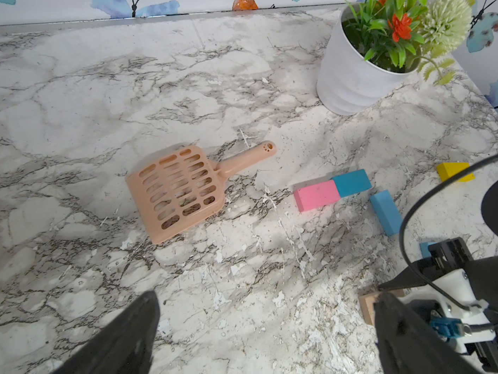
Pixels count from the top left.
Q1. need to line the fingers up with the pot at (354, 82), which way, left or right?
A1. right

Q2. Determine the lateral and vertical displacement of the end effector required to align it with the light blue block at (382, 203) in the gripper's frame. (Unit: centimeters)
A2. right by 17, down by 11

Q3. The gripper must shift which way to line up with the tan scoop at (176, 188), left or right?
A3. left

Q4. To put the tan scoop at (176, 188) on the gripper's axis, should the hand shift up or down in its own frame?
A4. down

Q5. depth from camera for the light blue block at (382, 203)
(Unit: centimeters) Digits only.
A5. 35

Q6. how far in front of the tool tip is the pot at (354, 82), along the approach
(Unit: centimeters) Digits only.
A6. 28

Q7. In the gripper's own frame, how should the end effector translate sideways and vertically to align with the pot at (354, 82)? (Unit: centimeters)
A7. right by 13, up by 4

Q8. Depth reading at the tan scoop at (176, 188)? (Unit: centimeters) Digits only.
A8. 27

